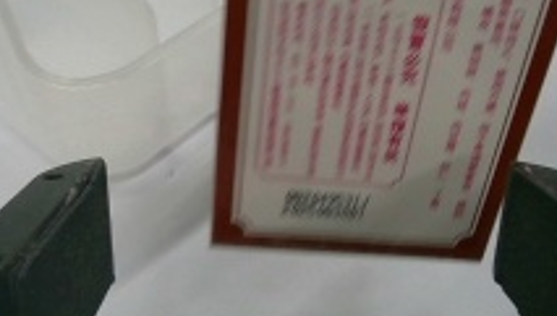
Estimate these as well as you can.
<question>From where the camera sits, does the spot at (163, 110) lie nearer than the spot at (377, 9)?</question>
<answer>No.</answer>
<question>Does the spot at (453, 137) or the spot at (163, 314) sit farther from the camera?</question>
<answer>Probably the spot at (163, 314).</answer>
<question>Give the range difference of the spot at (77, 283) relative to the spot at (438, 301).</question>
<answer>Estimated -4 inches.</answer>
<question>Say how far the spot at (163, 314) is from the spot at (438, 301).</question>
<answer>Best guess: 3 inches.</answer>
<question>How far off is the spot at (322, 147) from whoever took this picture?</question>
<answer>Around 4 inches.</answer>
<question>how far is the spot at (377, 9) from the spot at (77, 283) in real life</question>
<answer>3 inches</answer>
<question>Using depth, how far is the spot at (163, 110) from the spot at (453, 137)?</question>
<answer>Approximately 4 inches.</answer>
